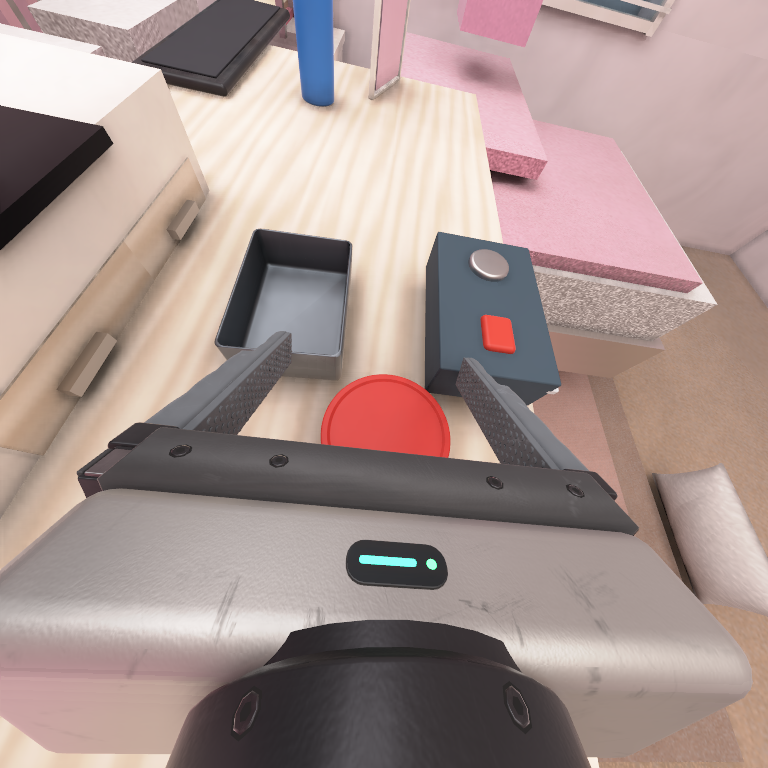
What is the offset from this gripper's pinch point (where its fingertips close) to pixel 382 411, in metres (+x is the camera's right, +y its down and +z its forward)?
(0.004, 0.041, 0.017)

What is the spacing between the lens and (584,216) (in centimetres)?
84.0

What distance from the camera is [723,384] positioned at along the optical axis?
149.0 centimetres

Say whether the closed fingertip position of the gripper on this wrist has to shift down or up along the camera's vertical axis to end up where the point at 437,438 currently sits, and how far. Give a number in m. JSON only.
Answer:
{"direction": "down", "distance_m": 0.063}

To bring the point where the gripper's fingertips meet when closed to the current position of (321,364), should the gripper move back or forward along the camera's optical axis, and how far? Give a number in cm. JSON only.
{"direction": "forward", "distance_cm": 4.8}

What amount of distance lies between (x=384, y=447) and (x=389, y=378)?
0.197 feet

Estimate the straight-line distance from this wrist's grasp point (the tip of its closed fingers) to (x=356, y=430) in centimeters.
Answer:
5.8

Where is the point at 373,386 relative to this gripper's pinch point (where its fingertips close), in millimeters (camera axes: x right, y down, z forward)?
(-4, 21, 26)

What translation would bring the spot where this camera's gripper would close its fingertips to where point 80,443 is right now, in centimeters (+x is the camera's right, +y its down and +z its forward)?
(-25.3, 6.9, 2.3)

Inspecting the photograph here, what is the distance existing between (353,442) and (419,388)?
0.07 metres

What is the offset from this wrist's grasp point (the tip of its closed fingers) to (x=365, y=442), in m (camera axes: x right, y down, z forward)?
(-0.010, 0.064, 0.003)

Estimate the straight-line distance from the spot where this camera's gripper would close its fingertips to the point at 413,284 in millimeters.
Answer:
204

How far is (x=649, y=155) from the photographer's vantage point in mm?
1607

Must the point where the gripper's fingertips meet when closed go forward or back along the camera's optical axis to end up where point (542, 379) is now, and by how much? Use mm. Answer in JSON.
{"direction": "forward", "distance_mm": 28}

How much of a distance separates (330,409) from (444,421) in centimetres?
9.4

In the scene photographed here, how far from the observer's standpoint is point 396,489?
0.07m

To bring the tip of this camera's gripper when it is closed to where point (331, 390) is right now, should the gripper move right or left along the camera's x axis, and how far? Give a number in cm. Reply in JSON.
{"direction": "left", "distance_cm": 5.0}

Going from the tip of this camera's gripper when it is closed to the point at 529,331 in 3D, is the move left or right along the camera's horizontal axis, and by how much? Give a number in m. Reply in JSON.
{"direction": "right", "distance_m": 0.143}

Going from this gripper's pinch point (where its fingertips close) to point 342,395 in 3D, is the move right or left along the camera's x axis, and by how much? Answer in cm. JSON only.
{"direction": "left", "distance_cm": 2.9}

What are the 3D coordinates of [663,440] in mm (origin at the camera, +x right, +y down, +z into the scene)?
(1313, 265, 1274)
